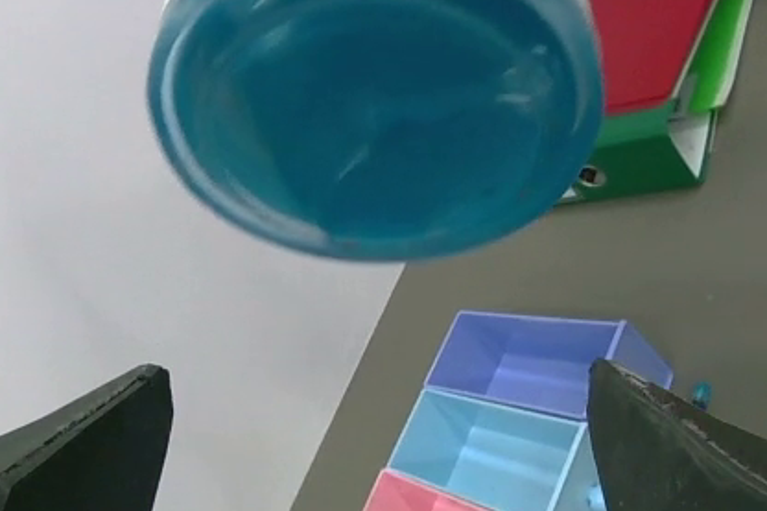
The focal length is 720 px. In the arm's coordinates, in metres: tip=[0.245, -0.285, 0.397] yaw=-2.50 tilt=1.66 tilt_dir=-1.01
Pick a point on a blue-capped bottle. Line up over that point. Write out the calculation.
Blue-capped bottle: at (375, 82)
Going straight down, the gripper lands: below the picture
Error right in the picture: about 0.048 m
Error up in the picture: about -0.006 m, after correcting for the viewing angle (in raw pixels, the point is above the landing spot)
Picture right, in the arm's axes = (cos(yaw), sin(yaw)) = (cos(-2.50), sin(-2.50)) = (-0.801, -0.598)
Picture up, in the arm's axes = (-sin(yaw), cos(yaw)) = (0.598, -0.801)
Move = error right * picture right + error up * picture up = 0.048 * (-0.801, -0.598) + (-0.006) * (0.598, -0.801) = (-0.042, -0.024) m
Target = tip + move = (0.245, -0.285) + (-0.042, -0.024) = (0.203, -0.309) m
Length of the move = sqrt((-0.042)^2 + (-0.024)^2) = 0.048 m
Lined up before the move (within 0.02 m)? 0.048 >= 0.02, so no
